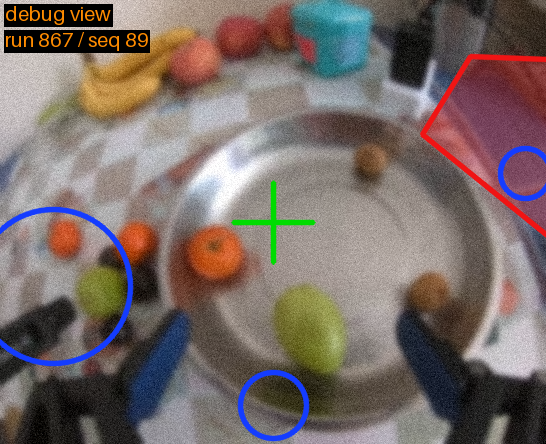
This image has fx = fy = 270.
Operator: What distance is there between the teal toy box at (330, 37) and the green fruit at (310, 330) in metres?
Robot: 0.287m
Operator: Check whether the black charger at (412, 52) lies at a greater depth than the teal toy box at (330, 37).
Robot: Nope
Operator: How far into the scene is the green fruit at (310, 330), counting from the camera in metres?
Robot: 0.131m
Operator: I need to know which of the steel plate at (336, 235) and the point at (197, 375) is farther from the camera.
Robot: The steel plate at (336, 235)
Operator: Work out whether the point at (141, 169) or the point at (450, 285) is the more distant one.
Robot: The point at (141, 169)
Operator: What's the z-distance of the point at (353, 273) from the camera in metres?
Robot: 0.175m
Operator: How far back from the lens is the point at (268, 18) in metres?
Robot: 0.312m
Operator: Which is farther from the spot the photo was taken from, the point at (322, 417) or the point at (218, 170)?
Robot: The point at (218, 170)
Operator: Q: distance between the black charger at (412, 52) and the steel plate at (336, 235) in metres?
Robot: 0.189m
